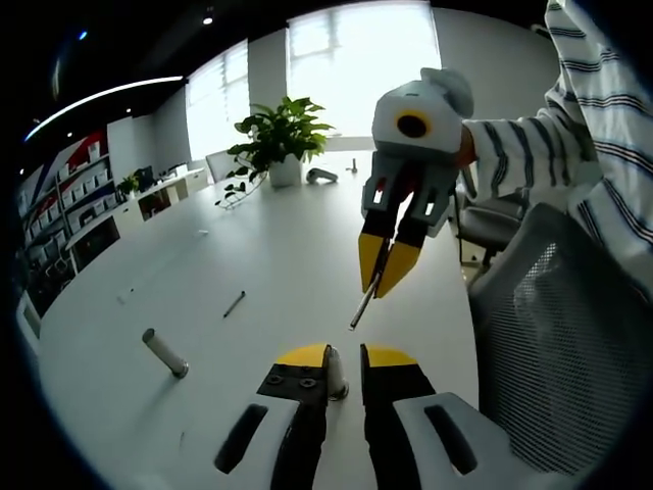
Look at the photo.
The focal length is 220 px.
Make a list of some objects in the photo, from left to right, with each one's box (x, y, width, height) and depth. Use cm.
- white cabinet: [186, 168, 22, 27]; 243.9 cm
- green potted plant: [224, 97, 109, 101]; 69.2 cm

